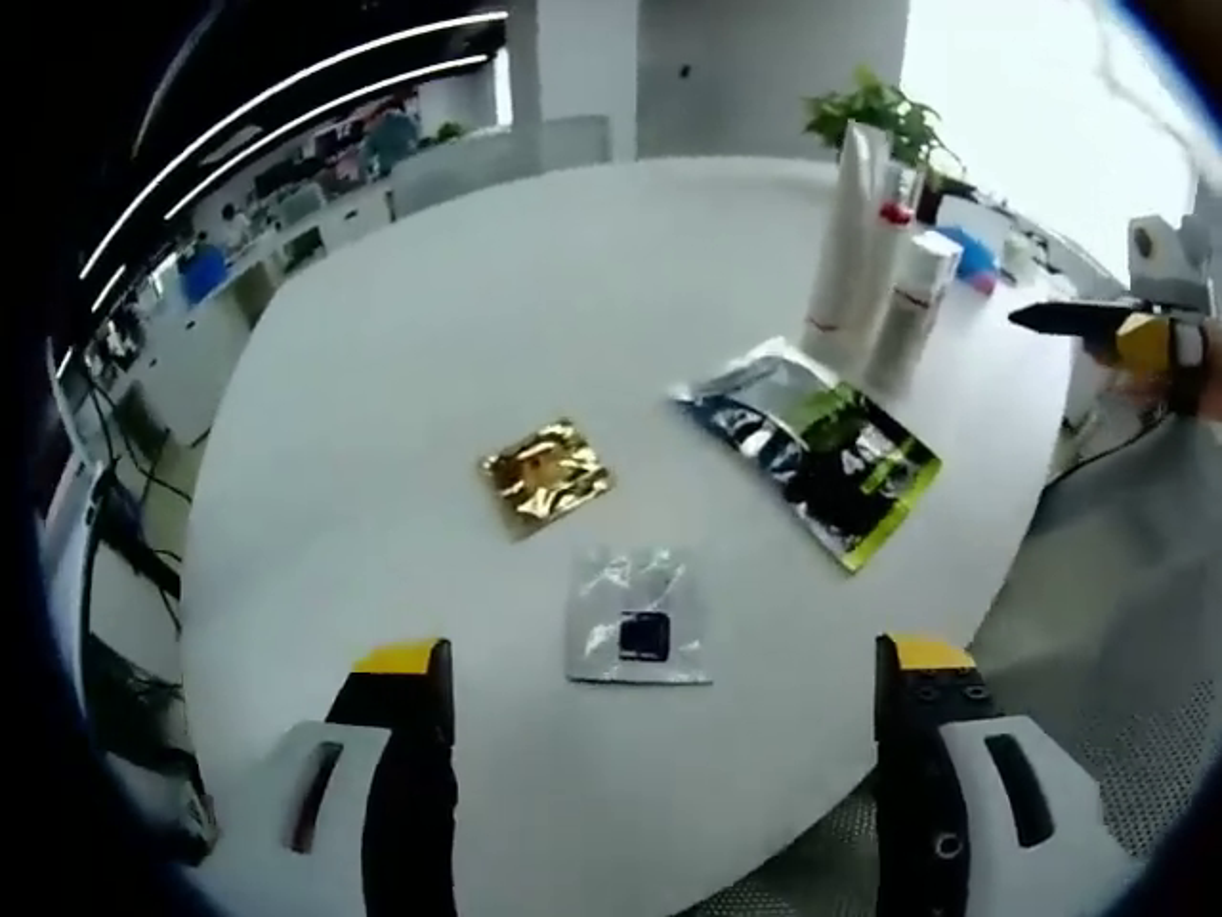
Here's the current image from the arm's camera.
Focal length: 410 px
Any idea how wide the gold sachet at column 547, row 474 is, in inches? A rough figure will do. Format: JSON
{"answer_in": 2}
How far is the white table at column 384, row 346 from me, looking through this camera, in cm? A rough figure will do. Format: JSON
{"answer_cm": 32}
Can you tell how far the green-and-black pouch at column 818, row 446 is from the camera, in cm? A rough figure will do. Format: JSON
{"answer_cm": 23}
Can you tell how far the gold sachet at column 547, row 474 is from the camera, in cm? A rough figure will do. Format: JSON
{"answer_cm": 22}
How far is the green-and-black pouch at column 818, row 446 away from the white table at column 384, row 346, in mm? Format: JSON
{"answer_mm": 390}
